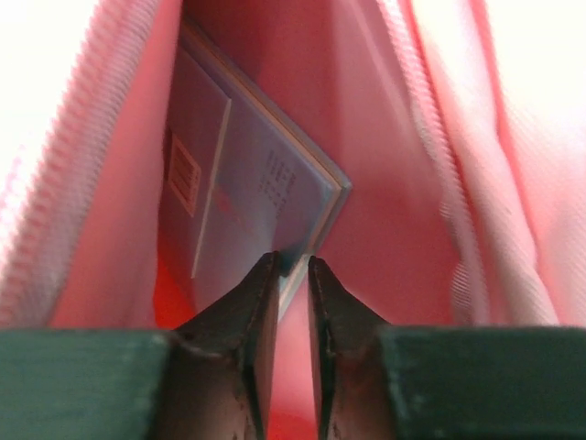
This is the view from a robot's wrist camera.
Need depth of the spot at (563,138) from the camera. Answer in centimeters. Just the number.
9.8

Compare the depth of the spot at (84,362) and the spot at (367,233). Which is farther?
spot at (367,233)

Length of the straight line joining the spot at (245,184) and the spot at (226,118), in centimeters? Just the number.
3.0

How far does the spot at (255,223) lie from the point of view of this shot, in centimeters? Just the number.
17.8

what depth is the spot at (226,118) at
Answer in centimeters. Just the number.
17.5

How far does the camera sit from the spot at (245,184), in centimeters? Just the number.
17.7

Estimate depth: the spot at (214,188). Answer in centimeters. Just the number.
19.6

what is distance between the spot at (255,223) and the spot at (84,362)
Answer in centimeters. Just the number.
14.6

